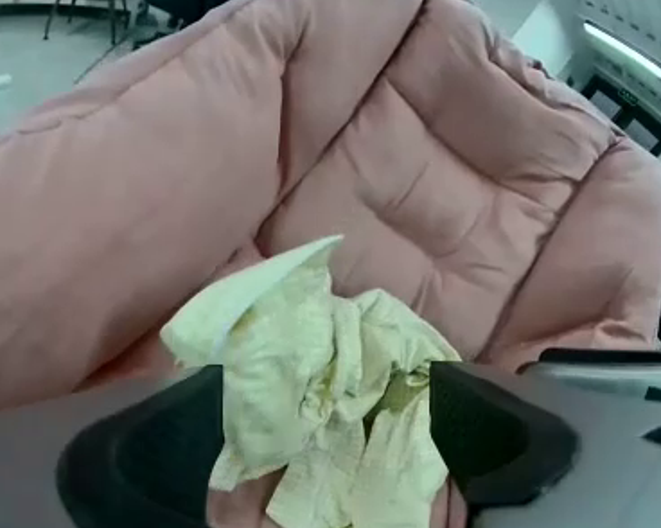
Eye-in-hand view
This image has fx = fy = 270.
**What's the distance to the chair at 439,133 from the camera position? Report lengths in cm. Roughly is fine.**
It's about 33 centimetres away.

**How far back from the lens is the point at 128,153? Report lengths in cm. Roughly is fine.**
Close to 14 centimetres.

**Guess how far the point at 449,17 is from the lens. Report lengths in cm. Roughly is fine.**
Looks like 26 centimetres.

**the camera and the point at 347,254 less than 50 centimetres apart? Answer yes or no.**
Yes

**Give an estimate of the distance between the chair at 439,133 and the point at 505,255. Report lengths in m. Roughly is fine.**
Around 0.19 metres.

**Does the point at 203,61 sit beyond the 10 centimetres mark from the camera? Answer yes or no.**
Yes

